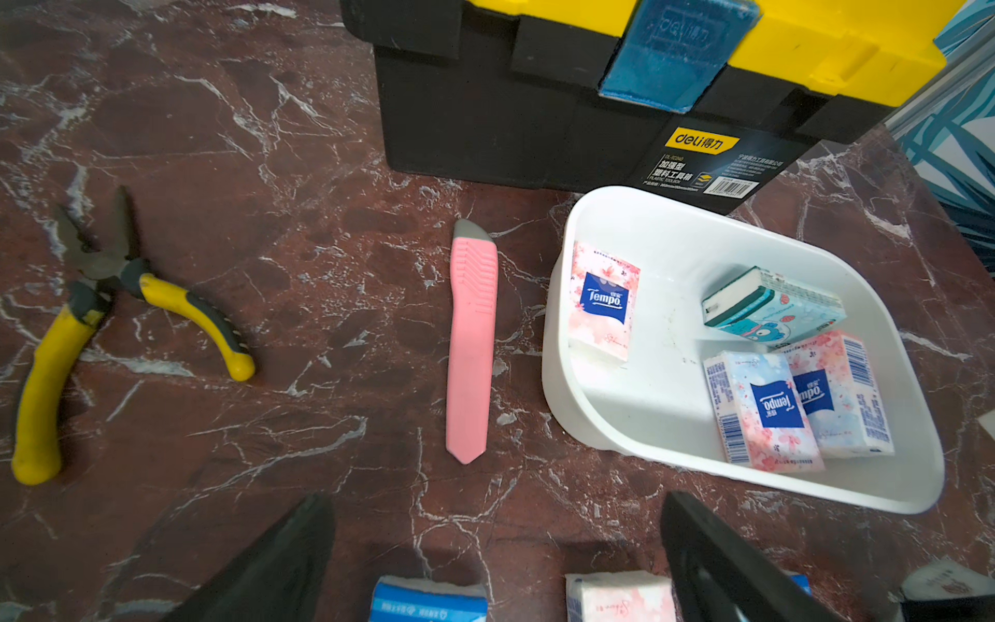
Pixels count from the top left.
Compared with the fingertips, the blue cartoon pack seen at column 765, row 307 sits off to the side by 19.4 cm right.
To aim the arm at the pink utility knife seen at column 474, row 251, jog it 1.5 cm left and 1.0 cm up.
Depth-wise, along the approach, the white storage box seen at column 637, row 407 lies in front of the fingers by 12.6 cm.
To line the gripper up with the white storage box seen at column 637, row 407, it needs to move 9.9 cm right.
Along the gripper's pointing direction, the blue cartoon pack seen at column 765, row 307 lies ahead of the fingertips by 16.2 cm.
